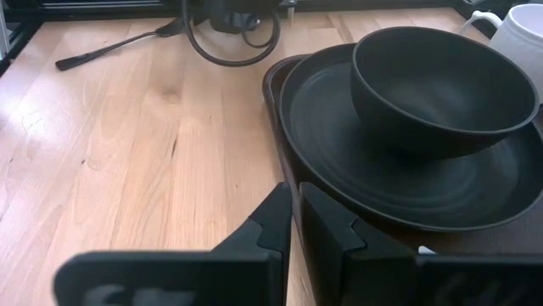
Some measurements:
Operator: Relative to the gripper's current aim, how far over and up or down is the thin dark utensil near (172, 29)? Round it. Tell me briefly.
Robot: Jog 17 cm to the left and 9 cm up.
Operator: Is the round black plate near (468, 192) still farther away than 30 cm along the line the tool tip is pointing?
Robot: no
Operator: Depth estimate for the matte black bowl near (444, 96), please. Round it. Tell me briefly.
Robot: 28 cm, roughly.
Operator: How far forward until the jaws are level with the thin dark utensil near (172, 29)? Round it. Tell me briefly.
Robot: It's 38 cm.
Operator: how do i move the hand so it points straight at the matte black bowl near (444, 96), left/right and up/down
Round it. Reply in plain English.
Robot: Needs 16 cm to the right and 1 cm up to point at the matte black bowl near (444, 96).
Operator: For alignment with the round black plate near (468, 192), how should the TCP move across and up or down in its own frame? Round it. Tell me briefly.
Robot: It's 17 cm to the right and 6 cm down.
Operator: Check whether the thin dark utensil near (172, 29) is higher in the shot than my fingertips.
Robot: Yes.
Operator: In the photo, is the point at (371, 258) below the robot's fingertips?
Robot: Yes.
